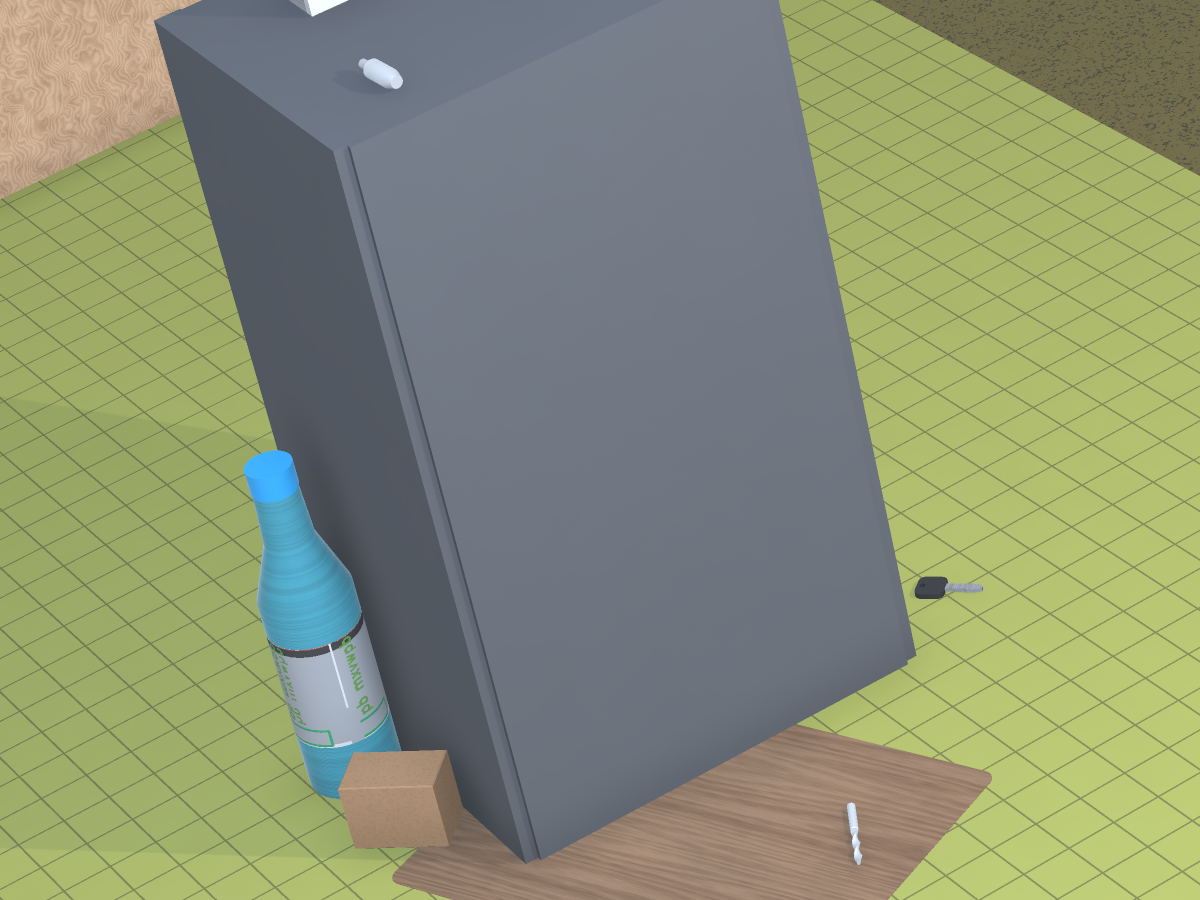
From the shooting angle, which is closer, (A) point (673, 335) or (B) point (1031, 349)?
(A) point (673, 335)

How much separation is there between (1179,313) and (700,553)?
53.2 centimetres

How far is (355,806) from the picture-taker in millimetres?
2982

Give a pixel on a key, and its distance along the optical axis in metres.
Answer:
[940,587], 3.100 metres

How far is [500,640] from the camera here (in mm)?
2875

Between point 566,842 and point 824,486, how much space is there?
0.865 ft

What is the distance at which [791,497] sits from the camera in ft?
9.66

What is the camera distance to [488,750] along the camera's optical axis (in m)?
2.92

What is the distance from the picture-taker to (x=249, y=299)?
115.79 inches

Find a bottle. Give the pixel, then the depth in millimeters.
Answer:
(315, 632), 2980 millimeters

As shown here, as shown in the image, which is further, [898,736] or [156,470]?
[156,470]

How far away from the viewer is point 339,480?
115.87 inches

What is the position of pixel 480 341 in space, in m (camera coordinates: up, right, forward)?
(0.061, -0.067, 2.784)

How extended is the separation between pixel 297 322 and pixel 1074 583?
1.763 ft

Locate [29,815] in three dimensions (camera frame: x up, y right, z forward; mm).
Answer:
(-230, -359, 3103)

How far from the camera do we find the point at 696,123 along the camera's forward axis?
280.2cm

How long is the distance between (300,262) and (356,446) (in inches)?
4.91

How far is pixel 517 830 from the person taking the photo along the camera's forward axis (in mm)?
2942

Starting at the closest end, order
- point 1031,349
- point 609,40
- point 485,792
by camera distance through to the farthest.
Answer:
point 609,40
point 485,792
point 1031,349
